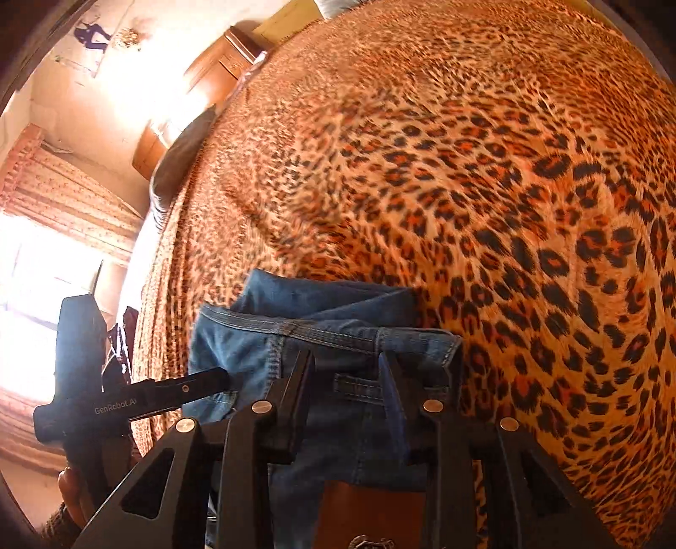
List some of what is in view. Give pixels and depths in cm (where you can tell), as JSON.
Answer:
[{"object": "leopard-print bedspread", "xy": [485, 169], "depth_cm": 18.9}, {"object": "bright window", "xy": [39, 275]}, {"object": "carved wooden headboard", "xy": [211, 63]}]

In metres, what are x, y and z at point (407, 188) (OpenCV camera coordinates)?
(0.061, -0.096, 0.231)

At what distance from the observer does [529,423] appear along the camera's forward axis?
0.118 meters

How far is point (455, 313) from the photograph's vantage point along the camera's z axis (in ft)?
0.568

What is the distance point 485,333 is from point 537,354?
0.136 ft

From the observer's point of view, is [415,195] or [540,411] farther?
[415,195]

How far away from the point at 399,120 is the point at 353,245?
0.174 m

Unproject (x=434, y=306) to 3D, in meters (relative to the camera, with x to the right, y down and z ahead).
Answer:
(0.068, 0.013, 0.184)

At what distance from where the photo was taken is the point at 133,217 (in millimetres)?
2071

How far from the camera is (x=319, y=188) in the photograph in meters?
0.302

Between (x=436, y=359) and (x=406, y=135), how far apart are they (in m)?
0.247

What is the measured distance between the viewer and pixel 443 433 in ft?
0.212

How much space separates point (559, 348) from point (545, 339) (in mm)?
13

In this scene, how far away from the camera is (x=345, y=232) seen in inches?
10.11

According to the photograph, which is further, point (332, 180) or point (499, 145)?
point (332, 180)

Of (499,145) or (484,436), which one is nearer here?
(484,436)

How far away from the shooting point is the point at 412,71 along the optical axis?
0.286 m

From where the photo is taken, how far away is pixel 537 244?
5.89 inches
